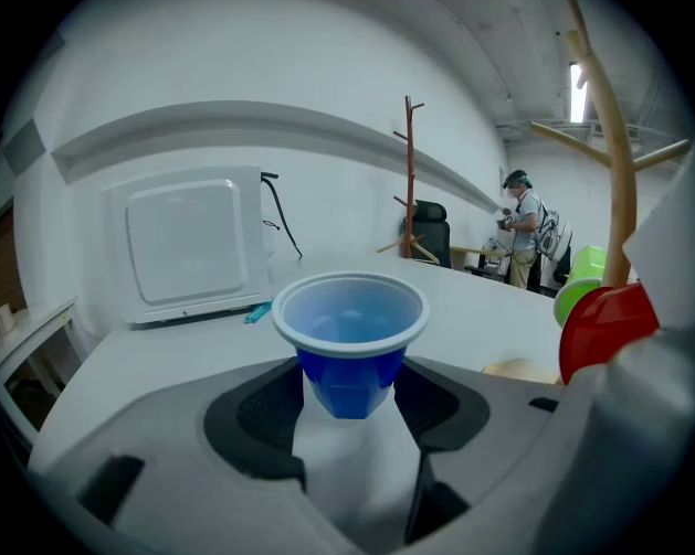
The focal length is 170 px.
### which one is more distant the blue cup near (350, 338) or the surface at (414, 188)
The surface at (414, 188) is further away.

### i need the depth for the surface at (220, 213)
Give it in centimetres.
Depth: 20.9 cm.

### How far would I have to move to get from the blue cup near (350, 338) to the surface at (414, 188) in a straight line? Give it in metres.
roughly 1.458 m

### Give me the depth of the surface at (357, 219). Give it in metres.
About 1.008 m from the camera.

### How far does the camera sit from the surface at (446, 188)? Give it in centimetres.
144.4 cm.

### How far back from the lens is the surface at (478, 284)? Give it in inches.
Close to 16.9 in.

